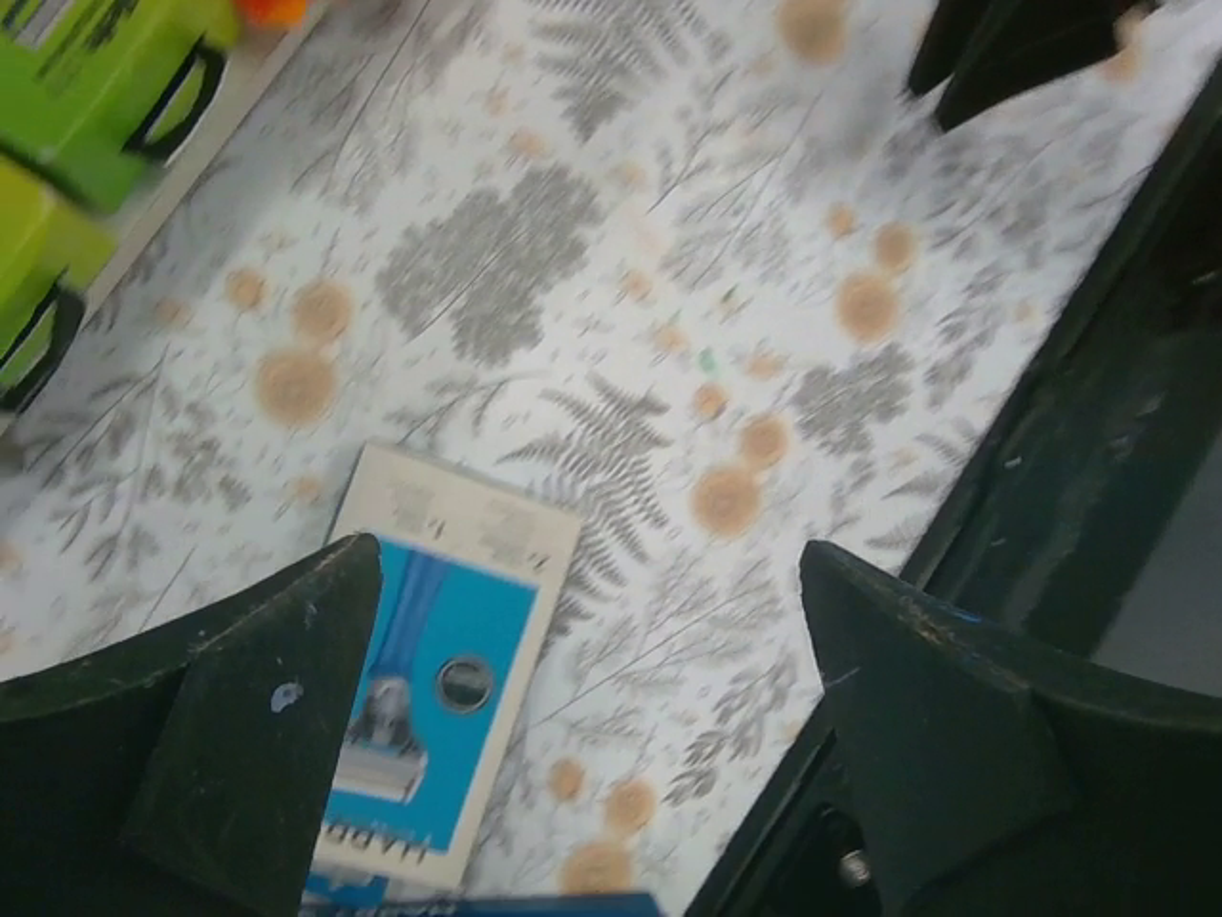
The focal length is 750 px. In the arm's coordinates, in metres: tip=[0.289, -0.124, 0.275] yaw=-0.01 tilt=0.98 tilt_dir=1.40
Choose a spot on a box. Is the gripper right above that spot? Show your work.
Box: at (478, 554)
Spot straight below the gripper: (489, 540)
Error right in the image: about -0.006 m
Error up in the image: about -0.007 m
Image right, in the arm's axes = (cos(yaw), sin(yaw)) = (cos(-0.01), sin(-0.01)) = (1.000, -0.010)
Image up, in the arm's axes = (-sin(yaw), cos(yaw)) = (0.010, 1.000)
Move = error right * image right + error up * image up = -0.006 * (1.000, -0.010) + (-0.007) * (0.010, 1.000) = (-0.006, -0.007) m
New position = tip + move = (0.289, -0.124) + (-0.006, -0.007) = (0.283, -0.131) m
Length of the move = sqrt((-0.006)^2 + (-0.007)^2) = 0.009 m
Lined up (within 0.02 m)? 0.009 < 0.02, so yes
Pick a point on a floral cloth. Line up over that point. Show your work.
Floral cloth: at (652, 262)
Spot straight below the gripper: (489, 540)
Error right in the image: about 0.089 m
Error up in the image: about 0.154 m
Image right, in the arm's axes = (cos(yaw), sin(yaw)) = (cos(-0.01), sin(-0.01)) = (1.000, -0.010)
Image up, in the arm's axes = (-sin(yaw), cos(yaw)) = (0.010, 1.000)
Move = error right * image right + error up * image up = 0.089 * (1.000, -0.010) + 0.154 * (0.010, 1.000) = (0.091, 0.153) m
New position = tip + move = (0.289, -0.124) + (0.091, 0.153) = (0.380, 0.029) m
Length of the move = sqrt(0.091^2 + 0.153^2) = 0.178 m
Lined up already (within 0.02 m)? 0.178 >= 0.02, so no
